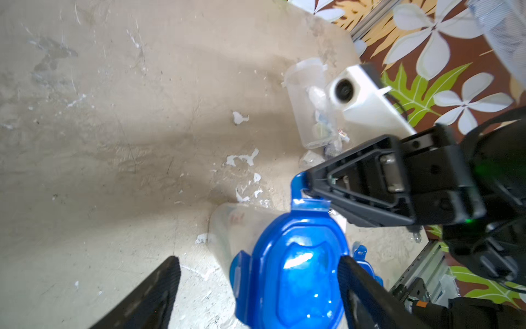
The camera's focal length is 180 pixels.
- what is distance of the blue lid at column 296, row 273 to the camera
- 11.7 cm.
- Looking at the wrist feed, should the fingers be moved up or down to point at the blue lid at column 296, row 273?
- Down.
- For the blue lid at column 296, row 273, what's the left/right correction for the gripper?
- Right 2.2 cm.
